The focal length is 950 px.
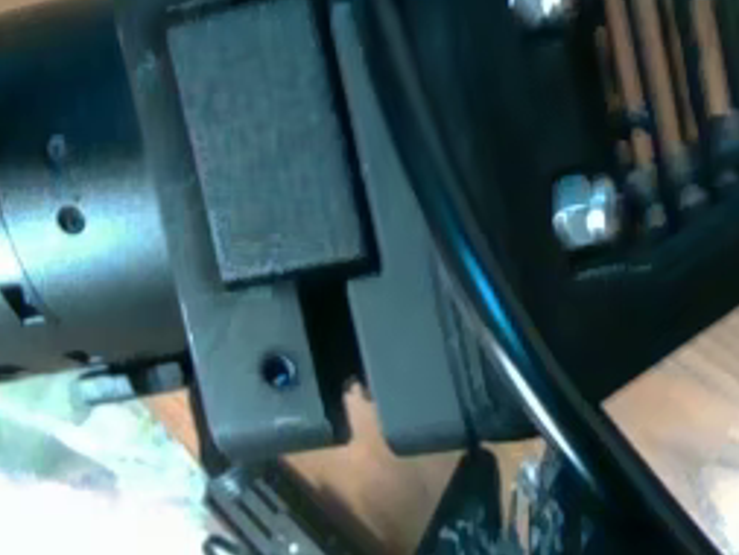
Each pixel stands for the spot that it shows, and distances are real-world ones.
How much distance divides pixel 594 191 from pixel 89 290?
2.66 inches

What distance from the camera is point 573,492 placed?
8.2cm

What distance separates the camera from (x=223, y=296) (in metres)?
0.098

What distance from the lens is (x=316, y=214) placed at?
0.091 metres

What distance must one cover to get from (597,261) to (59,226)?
0.224 ft

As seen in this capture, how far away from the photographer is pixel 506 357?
0.271 ft

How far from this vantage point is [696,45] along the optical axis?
0.086 m

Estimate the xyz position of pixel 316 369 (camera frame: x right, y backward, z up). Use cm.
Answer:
(-0.5, -9.7, -0.9)

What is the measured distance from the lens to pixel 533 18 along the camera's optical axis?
8.2 centimetres

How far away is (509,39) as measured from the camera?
8.2 cm

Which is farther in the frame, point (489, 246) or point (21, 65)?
point (21, 65)

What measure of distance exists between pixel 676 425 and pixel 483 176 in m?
0.361

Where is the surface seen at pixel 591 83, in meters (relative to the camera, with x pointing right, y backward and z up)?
(0.021, -0.086, 0.018)

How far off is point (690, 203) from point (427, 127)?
1.12 inches

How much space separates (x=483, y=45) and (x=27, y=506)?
1121mm

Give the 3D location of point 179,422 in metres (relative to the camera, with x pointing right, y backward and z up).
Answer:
(-0.148, -0.803, -0.114)

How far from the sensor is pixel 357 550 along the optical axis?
1.988 ft

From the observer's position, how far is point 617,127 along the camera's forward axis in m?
0.088

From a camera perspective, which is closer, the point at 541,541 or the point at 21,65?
the point at 541,541
